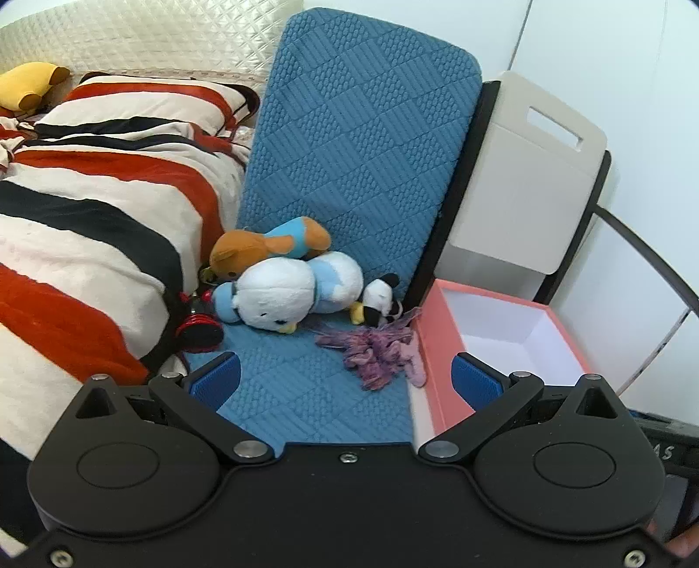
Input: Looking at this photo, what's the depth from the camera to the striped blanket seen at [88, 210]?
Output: 12.5in
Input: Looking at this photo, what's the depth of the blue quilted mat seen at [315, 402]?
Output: 17.6in
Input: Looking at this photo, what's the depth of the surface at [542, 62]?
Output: 28.8in
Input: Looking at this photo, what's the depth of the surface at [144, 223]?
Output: 14.3in
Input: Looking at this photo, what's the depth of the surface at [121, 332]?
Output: 10.8in
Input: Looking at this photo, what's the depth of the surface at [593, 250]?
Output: 24.1in
